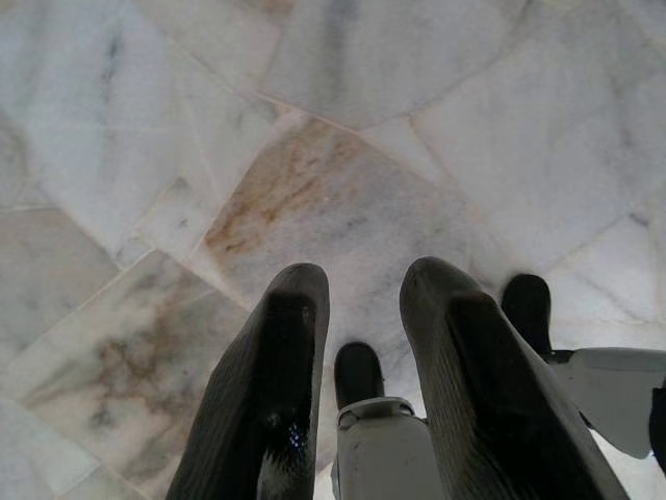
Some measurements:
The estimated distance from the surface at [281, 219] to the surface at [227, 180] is 11 centimeters.
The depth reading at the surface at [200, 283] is 68 centimeters.
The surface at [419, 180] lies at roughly 68 centimeters from the camera.
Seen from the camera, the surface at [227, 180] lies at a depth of 69 centimeters.
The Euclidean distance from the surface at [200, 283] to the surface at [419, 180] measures 39 centimeters.
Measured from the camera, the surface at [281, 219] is 68 centimeters away.
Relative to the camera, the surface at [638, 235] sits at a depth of 67 centimeters.
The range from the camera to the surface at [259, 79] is 69 centimeters.
